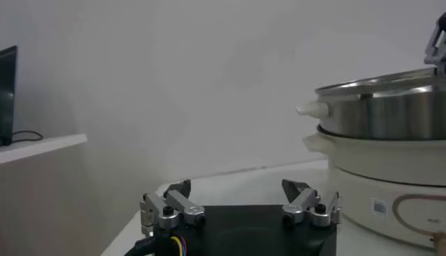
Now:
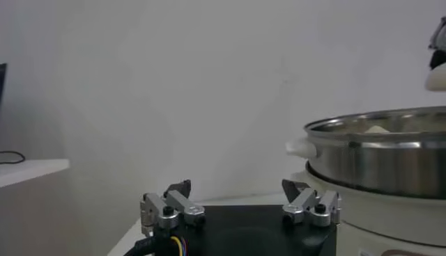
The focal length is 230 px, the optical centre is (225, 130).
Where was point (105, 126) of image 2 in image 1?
[116, 106]
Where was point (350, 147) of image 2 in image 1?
[362, 99]
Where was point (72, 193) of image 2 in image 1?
[87, 174]
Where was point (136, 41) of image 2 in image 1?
[141, 19]
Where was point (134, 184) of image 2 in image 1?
[146, 162]
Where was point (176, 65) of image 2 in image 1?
[183, 42]
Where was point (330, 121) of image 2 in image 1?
[342, 86]
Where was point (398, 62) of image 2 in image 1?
[406, 28]
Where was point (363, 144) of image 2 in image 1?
[374, 94]
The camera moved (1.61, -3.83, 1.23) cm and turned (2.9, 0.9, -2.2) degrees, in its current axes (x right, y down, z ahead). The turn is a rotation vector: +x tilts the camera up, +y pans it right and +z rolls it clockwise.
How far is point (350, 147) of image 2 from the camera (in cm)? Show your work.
Same point in image 1: (362, 99)
Lens distortion: small
Without the rotation = (362, 99) rotated by (-2.9, -0.9, 2.2) degrees = (357, 116)
Parallax in y = 116 - 147 = -31 px
Pixels from centre = 116 - 130 = -14 px
Depth = (focal length * move down - pixels from centre * move ahead) / parallax = (230 * (-3.83) - (-14) * 1.23) / (-31) = (-880.9 - (-17.22)) / (-31) = -863.68 / (-31) = 27.9 cm
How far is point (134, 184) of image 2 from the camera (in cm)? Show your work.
Same point in image 1: (146, 162)
Lens distortion: small
Without the rotation = (146, 162) rotated by (-2.9, -0.9, 2.2) degrees = (140, 171)
Parallax in y = 171 - 184 = -13 px
Pixels from centre = 171 - 130 = 41 px
Depth = (focal length * move down - pixels from centre * move ahead) / parallax = (230 * (-3.83) - 41 * 1.23) / (-13) = (-880.9 - 50.43) / (-13) = -931.33 / (-13) = 71.6 cm
